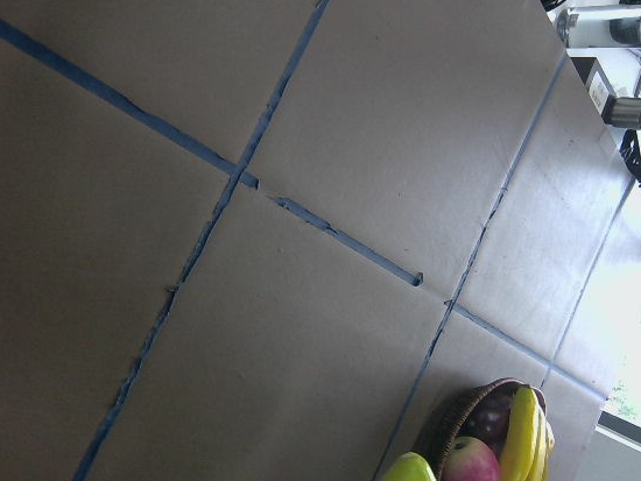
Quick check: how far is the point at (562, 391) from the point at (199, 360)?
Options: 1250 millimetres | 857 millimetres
857 millimetres
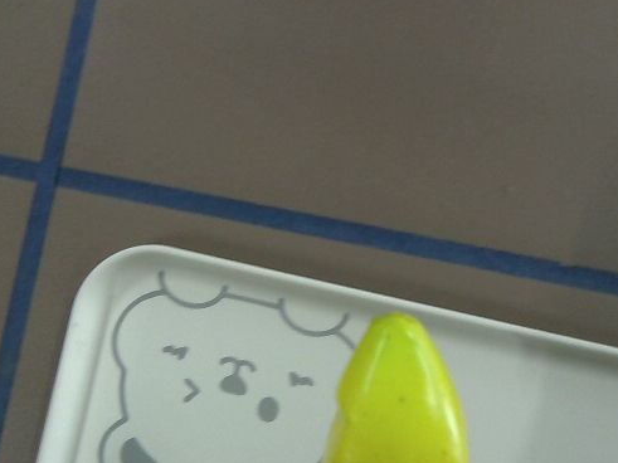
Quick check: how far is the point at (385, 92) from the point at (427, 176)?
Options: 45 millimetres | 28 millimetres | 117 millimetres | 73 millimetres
45 millimetres
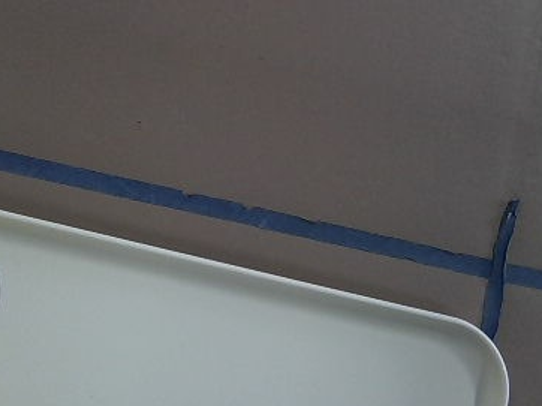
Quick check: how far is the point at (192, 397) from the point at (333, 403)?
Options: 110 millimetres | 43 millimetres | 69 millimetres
69 millimetres
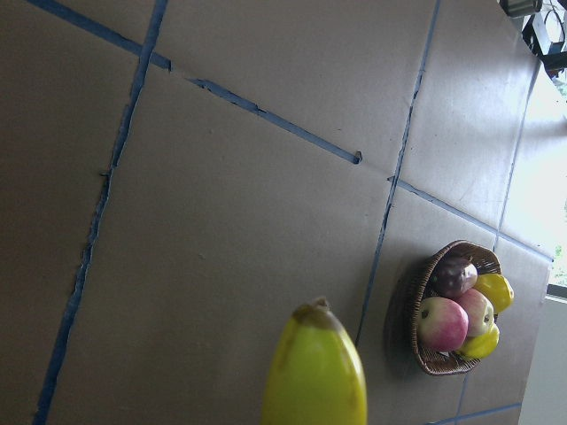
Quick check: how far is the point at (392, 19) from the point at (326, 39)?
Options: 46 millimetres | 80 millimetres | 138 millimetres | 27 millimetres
138 millimetres
